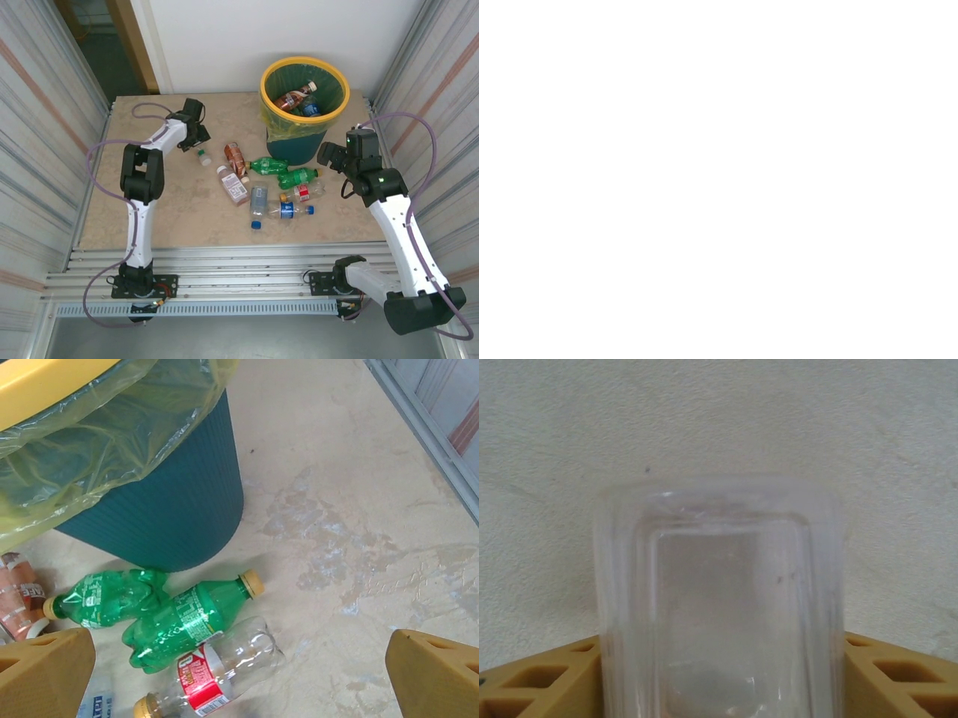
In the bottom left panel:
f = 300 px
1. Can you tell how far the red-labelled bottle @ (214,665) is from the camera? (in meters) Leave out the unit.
0.280
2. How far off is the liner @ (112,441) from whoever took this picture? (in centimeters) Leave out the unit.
15.0
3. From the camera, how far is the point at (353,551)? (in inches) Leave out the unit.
14.1
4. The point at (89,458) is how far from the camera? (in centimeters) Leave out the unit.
15.1
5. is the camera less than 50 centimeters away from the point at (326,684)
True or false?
True.
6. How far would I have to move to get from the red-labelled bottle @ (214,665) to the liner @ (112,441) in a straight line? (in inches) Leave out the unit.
8.6
